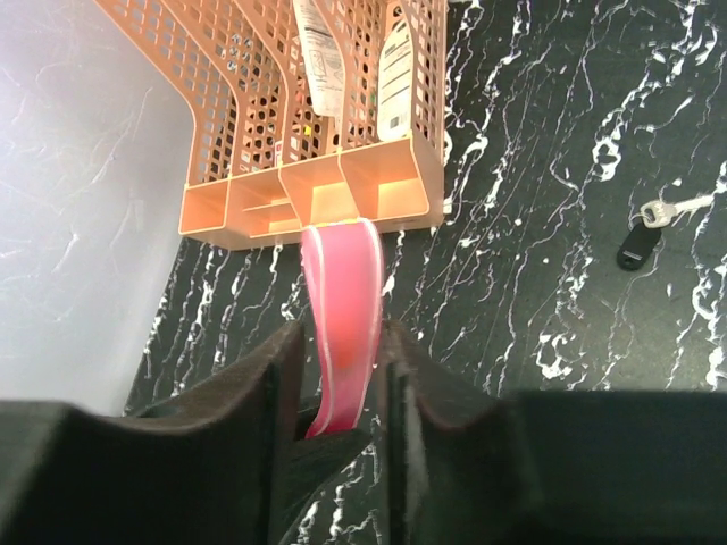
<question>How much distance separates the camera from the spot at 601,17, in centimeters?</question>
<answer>About 45 centimeters.</answer>
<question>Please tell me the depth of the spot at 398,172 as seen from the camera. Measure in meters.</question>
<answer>0.50 meters, roughly.</answer>
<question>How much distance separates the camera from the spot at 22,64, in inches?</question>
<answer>20 inches, roughly.</answer>
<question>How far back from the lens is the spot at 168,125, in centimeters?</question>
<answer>Somewhere near 68 centimeters.</answer>
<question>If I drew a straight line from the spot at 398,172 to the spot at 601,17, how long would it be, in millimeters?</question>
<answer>Estimated: 255 millimeters.</answer>
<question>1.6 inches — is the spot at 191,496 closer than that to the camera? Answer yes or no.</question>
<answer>no</answer>
